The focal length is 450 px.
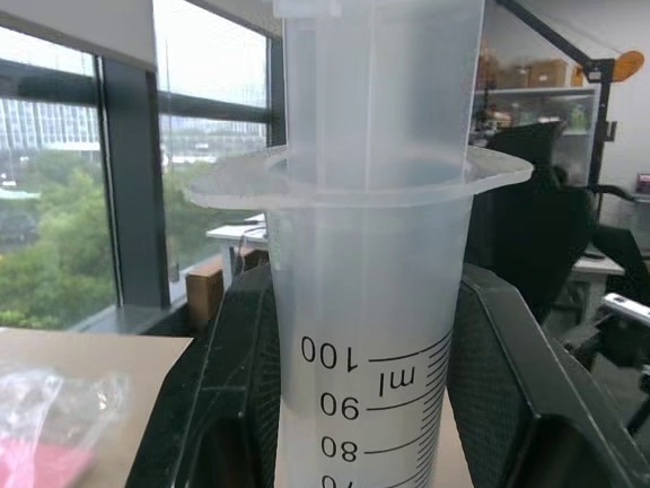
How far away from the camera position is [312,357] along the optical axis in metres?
0.08

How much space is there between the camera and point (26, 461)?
13.49 inches

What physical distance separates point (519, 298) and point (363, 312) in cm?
2.7

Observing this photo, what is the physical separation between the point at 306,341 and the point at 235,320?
0.01 metres

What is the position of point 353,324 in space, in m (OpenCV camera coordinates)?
(0.005, 0.013, 0.073)

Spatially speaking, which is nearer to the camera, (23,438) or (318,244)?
(318,244)

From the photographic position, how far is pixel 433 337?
0.08 m

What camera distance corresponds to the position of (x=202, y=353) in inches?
2.61

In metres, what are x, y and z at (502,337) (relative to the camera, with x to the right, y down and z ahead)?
(0.027, 0.014, 0.067)

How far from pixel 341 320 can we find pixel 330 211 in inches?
0.73

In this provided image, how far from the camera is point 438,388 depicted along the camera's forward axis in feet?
0.27

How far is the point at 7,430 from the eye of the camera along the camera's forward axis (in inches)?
14.25

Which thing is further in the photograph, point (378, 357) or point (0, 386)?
point (0, 386)

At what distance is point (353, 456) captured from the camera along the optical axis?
81 mm

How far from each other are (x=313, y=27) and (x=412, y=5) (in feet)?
0.05

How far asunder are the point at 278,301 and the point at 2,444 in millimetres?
402

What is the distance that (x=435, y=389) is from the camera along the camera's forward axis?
0.264 feet

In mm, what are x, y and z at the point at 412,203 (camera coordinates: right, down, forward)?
(13, -6, 66)

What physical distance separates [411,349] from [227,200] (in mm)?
39

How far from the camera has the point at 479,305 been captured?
76mm
